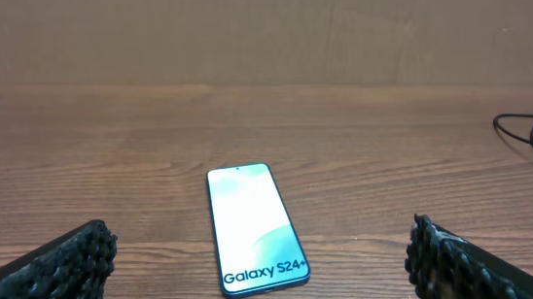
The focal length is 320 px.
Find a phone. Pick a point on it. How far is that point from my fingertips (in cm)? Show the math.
Where the fingertips would meet: pixel (261, 236), depth ≈ 9.5 cm
Phone: pixel (262, 259), depth ≈ 27.2 cm
Forward = object depth - fingertip depth = 27.2 - 9.5 = 17.7 cm
Right of the fingertips ≈ -0.1 cm
Down from the fingertips ≈ 8.3 cm
Distance = sqrt(forward^2 + right^2 + down^2) = sqrt(17.7^2 + (-0.1)^2 + 8.3^2) = 19.5 cm
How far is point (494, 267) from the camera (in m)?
0.065
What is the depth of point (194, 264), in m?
0.277
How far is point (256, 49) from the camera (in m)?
0.596
